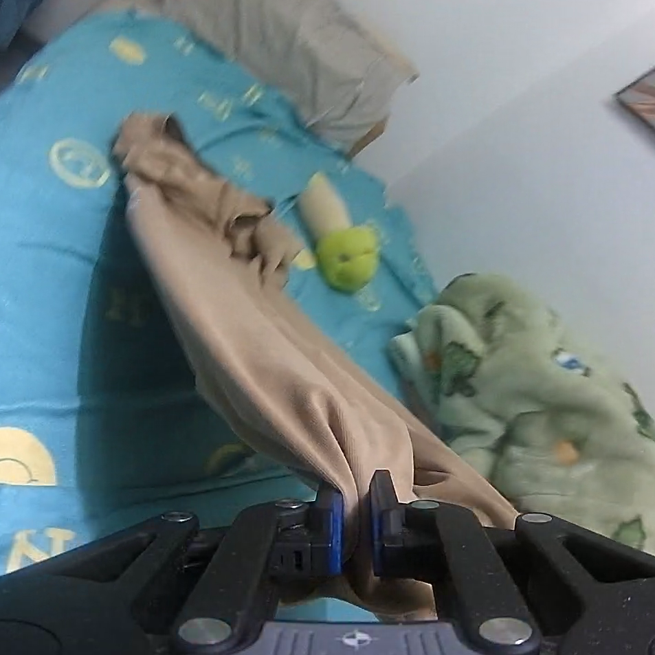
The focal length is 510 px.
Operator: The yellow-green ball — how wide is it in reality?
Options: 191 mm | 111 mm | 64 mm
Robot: 111 mm
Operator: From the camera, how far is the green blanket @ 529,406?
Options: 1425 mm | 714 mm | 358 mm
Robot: 714 mm
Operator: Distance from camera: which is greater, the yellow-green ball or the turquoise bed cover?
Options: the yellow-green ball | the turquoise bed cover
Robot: the yellow-green ball
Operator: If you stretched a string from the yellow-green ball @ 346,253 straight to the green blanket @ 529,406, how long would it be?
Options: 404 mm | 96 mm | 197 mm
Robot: 404 mm
